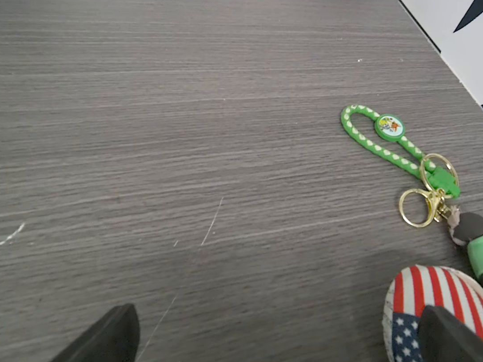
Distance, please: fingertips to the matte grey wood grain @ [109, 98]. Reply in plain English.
Approximately 18.1 cm.
